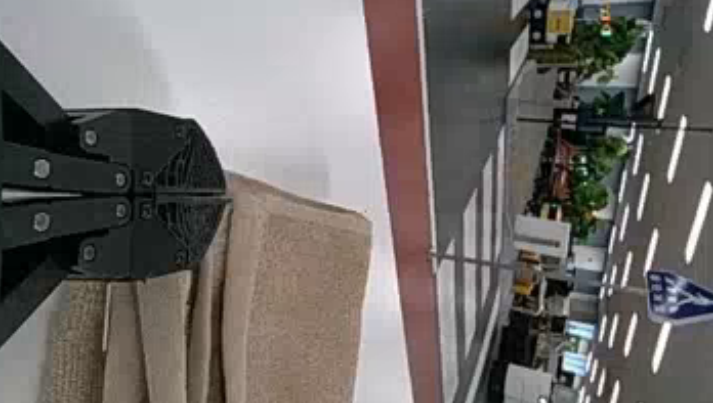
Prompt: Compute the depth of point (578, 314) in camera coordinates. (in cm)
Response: 1034.3

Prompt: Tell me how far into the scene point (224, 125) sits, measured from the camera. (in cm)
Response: 27.8

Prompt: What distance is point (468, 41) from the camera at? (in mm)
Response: 3997

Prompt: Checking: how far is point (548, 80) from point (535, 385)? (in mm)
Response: 6065

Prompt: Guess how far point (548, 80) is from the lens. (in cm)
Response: 921.6

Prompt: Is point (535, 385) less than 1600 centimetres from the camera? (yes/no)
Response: Yes

